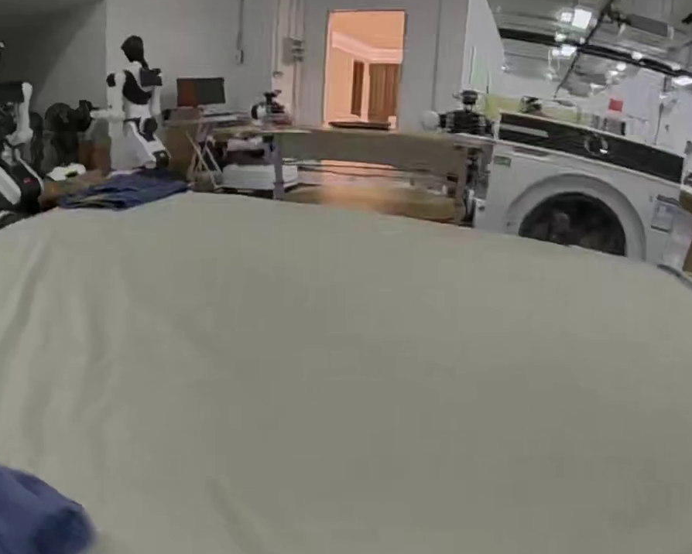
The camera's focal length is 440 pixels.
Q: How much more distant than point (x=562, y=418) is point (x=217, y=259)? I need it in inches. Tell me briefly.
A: Around 12.7 in, I think.
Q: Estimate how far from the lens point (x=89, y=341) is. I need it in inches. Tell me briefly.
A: Estimated at 15.7 in.
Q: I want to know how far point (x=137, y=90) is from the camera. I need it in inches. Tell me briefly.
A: Somewhere near 133.3 in.
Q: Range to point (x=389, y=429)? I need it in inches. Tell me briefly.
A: Looks like 11.7 in.
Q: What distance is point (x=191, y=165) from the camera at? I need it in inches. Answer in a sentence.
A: The camera is 179.1 in from point (x=191, y=165).
